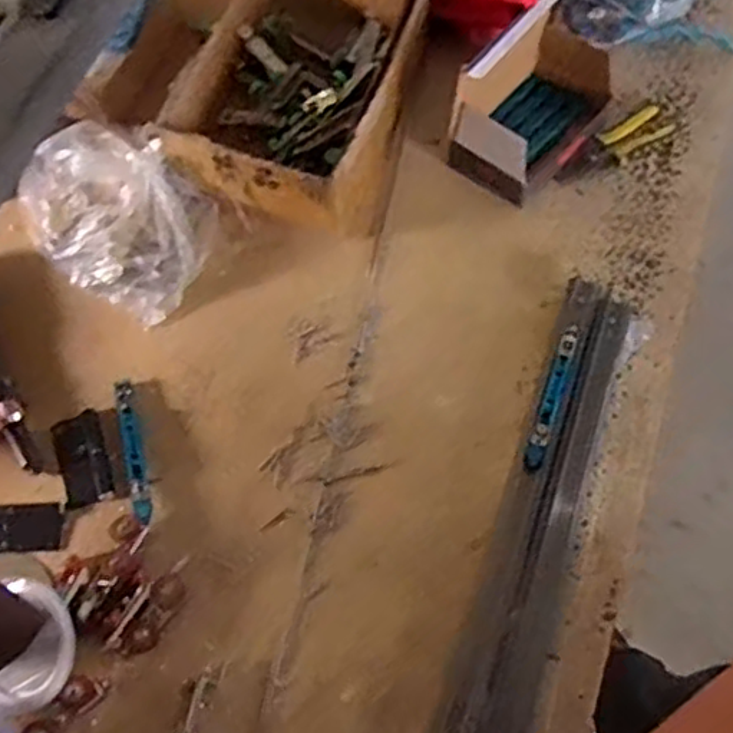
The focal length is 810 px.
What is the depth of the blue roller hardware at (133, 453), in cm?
80.5
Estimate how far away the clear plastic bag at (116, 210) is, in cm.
88.3
